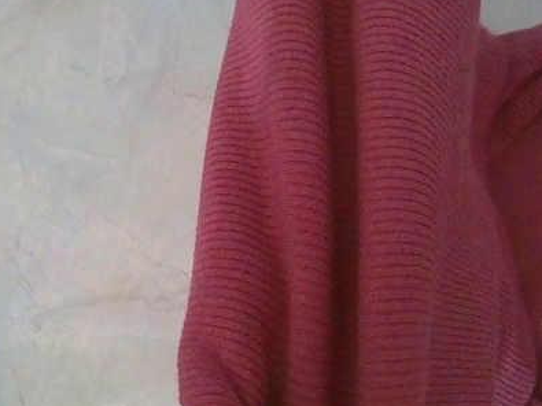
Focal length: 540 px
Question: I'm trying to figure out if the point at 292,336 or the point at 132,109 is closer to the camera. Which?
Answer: Comparing how far the point at 292,336 and the point at 132,109 are from the camera, the nearer is the point at 292,336.

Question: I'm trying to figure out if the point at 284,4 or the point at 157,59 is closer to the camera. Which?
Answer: Comparing how far the point at 284,4 and the point at 157,59 are from the camera, the nearer is the point at 284,4.

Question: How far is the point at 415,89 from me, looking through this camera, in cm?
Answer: The image puts the point at 415,89 at a depth of 10.4 centimetres.

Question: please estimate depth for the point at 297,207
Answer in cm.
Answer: The point at 297,207 is at a depth of 9.7 centimetres.

